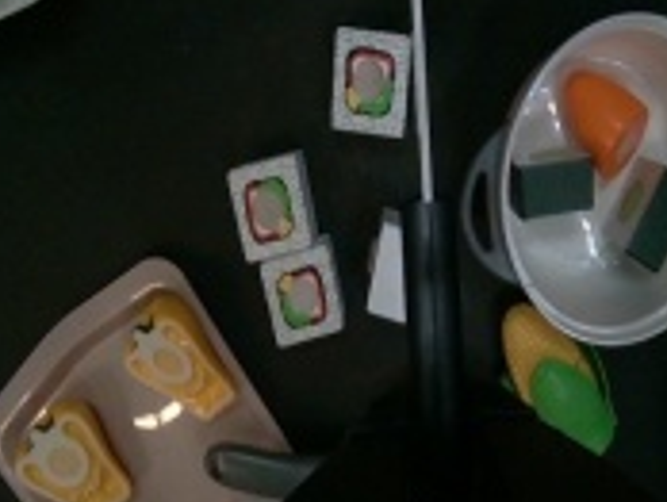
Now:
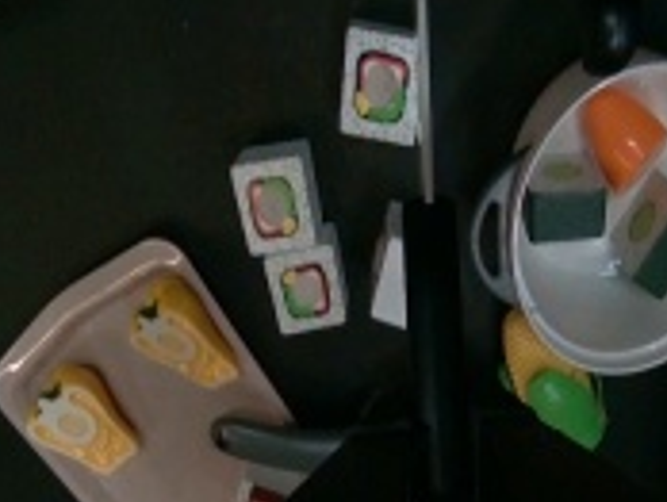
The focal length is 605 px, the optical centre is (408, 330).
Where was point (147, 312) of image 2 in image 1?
[143, 327]
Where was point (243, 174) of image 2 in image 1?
[239, 178]
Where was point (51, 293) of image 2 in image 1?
[49, 327]
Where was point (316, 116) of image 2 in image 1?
[310, 127]
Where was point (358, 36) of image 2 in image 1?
[346, 34]
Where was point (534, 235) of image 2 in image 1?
[524, 211]
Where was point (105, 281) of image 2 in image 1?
[102, 306]
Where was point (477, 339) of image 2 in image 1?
[477, 350]
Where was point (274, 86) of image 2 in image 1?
[269, 99]
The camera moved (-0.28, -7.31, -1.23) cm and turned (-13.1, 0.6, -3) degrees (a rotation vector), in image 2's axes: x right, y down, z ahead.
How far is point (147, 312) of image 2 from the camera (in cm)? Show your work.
Same point in image 1: (143, 327)
Lens distortion: small
With the camera's turn undone = (143, 327) rotated by (13.1, -0.6, 3) degrees = (131, 171)
Shift in y = 171 - 312 = -141 px
Pixels from centre = 171 - 330 = -159 px
Depth = (focal length × move down - pixels from centre × move ahead) / shift = (605 × (-7.31) - (-159) × (-1.23)) / (-141) = (-4422.55 - 195.57) / (-141) = -4618.12 / (-141) = 32.8 cm
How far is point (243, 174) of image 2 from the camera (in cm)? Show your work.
Same point in image 1: (239, 178)
Lens distortion: small, but non-square pixels can throw off triangulation
Estimated depth ≈ 29.6 cm
